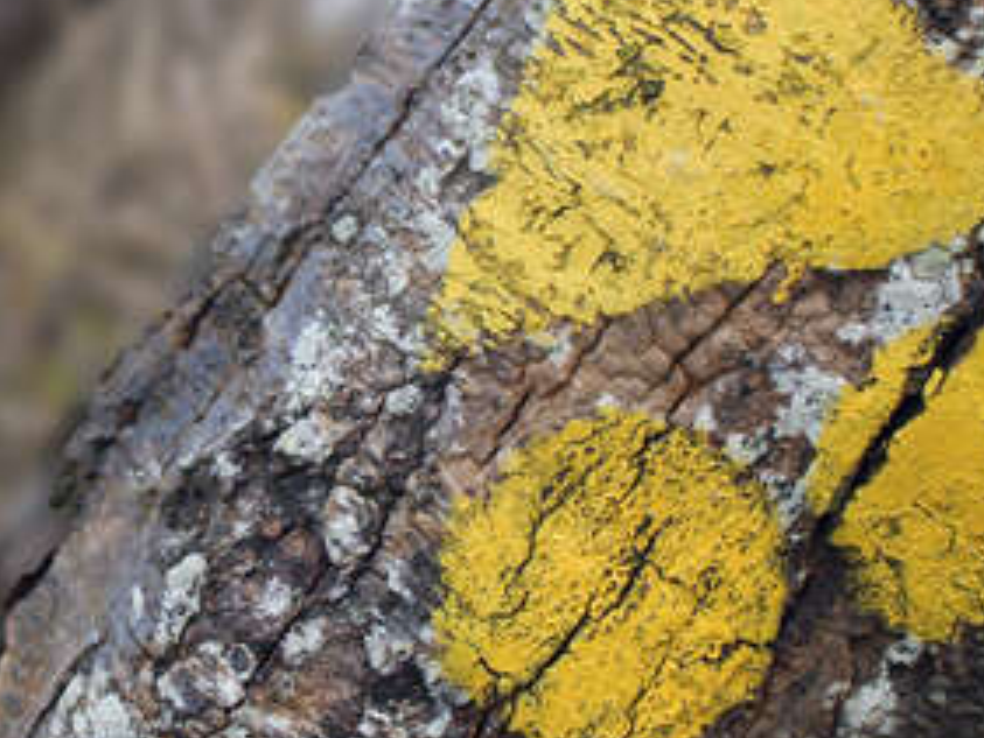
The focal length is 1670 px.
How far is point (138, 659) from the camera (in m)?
0.273
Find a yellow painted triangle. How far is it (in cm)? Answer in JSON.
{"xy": [719, 113], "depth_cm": 26.0}
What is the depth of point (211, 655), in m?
0.268
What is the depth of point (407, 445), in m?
0.267
